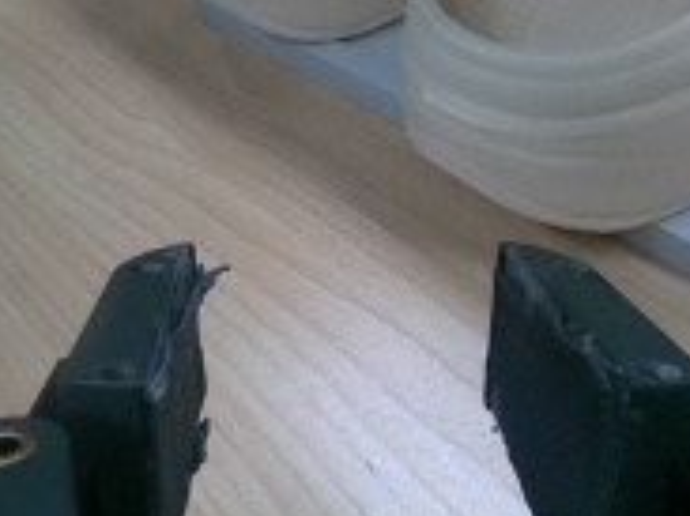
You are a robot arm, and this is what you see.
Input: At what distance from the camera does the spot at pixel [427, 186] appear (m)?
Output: Approx. 0.247 meters
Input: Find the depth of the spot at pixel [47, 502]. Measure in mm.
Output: Approx. 62 millimeters
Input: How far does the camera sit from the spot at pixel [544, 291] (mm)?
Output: Approx. 92 millimeters
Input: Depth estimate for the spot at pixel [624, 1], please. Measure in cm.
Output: Approx. 21.7 centimeters
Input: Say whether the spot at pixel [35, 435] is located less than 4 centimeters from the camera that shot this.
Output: Nope
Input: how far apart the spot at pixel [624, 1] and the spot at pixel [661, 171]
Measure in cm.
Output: Approx. 5.2 centimeters
